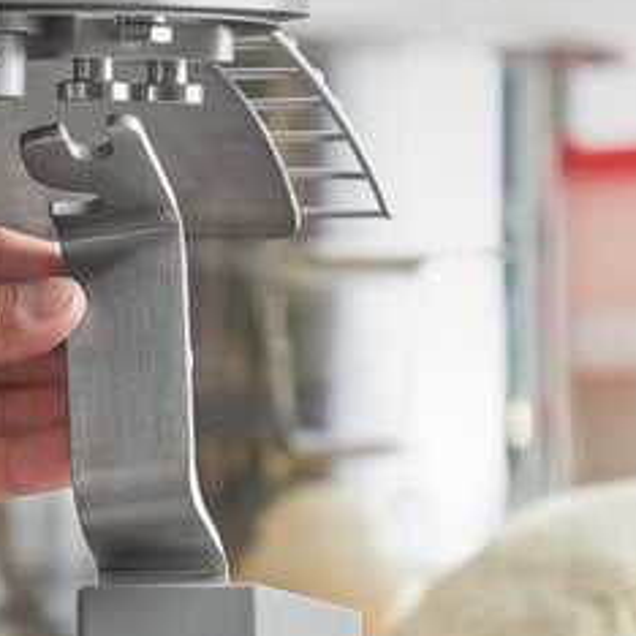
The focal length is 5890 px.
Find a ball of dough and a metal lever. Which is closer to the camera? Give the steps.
Ball of dough: pixel (330, 553), depth ≈ 315.8 cm
Metal lever: pixel (129, 354), depth ≈ 176.5 cm
Comparison: 176.5 < 315.8
Answer: metal lever
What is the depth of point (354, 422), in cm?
315.5
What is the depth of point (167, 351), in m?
1.762
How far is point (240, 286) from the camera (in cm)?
315.0
